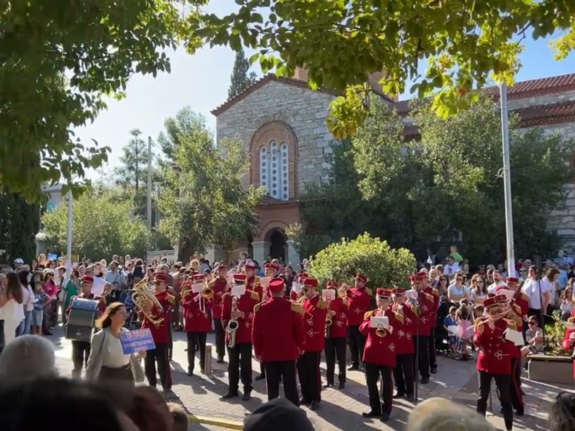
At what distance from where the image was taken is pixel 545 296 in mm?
13932

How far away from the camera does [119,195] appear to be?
55161mm

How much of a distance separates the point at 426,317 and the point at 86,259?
24.3 metres

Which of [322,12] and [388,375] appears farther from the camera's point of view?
[388,375]

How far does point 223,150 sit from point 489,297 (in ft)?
81.3

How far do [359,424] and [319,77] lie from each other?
4960 mm

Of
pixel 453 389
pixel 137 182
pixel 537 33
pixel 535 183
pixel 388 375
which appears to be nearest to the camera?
pixel 537 33

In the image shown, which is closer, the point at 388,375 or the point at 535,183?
the point at 388,375

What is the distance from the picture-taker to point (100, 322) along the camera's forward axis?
7257mm

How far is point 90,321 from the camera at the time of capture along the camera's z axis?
31.8ft

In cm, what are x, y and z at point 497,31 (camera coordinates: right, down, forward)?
(225, -197, 639)

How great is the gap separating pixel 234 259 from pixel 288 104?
9.35m

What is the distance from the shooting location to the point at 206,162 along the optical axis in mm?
28574

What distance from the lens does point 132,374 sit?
7105 mm

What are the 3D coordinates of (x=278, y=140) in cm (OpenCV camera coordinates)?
(-49, -431, 3442)

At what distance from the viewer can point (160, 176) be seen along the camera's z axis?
52.0m

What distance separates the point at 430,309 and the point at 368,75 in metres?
6.46

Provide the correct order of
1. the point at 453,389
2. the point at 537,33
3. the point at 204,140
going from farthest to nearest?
the point at 204,140
the point at 453,389
the point at 537,33

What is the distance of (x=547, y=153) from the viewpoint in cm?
2416

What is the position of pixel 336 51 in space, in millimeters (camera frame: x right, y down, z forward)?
(493, -1640, 6000)

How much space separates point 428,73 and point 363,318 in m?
5.74

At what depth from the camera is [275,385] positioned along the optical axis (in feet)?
29.2

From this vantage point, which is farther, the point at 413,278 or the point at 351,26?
the point at 413,278
